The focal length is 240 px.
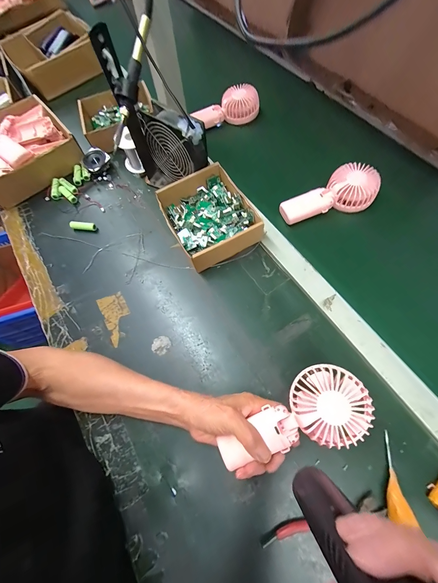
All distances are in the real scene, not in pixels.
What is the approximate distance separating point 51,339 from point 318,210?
520mm

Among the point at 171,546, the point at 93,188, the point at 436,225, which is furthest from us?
the point at 436,225

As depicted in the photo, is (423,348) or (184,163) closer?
(184,163)

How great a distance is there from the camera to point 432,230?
0.62 metres

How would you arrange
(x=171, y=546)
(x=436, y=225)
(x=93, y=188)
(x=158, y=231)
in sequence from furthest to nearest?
(x=436, y=225) → (x=93, y=188) → (x=158, y=231) → (x=171, y=546)

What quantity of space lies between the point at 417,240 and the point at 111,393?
0.79 meters

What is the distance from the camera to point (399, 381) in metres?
0.34

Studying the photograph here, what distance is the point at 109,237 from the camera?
1.563 ft

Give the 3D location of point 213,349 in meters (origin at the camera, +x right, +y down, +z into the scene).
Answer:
(-0.009, 0.092, 0.387)

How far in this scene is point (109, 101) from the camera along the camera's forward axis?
0.57m

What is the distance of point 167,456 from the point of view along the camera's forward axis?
33.6 centimetres

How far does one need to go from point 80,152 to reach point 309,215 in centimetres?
50.9

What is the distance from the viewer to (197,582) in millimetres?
283

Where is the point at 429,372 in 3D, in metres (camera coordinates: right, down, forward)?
(0.540, 0.208, 0.624)

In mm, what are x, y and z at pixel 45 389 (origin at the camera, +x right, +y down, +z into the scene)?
(-231, 130, 324)

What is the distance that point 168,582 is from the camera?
0.28 metres

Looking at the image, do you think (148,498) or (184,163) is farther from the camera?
(184,163)

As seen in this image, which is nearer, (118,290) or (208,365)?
(208,365)

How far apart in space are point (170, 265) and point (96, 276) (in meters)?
0.14

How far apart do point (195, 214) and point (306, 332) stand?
287 millimetres

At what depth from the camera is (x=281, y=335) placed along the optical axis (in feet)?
1.27

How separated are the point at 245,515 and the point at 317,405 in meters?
0.17

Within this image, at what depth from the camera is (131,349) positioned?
39.2 centimetres
